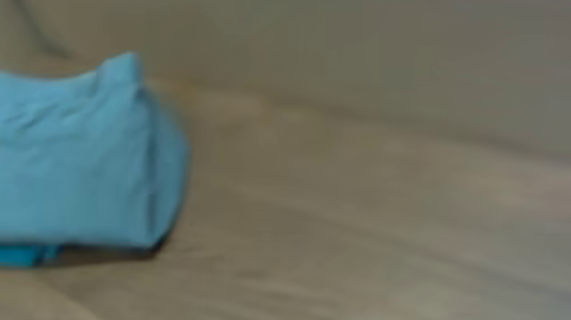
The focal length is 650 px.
Looking at point (73, 273) and point (139, 21), what sits nearer the lens is point (73, 273).
In camera coordinates, point (417, 157) has a depth of 0.74 m.
The z-distance from the camera to point (229, 229) is 0.70 m.
The distance separating point (73, 273) and point (139, 21) is roughly 0.39 m.
The distance from point (229, 229) to point (225, 161) is 0.12 m.
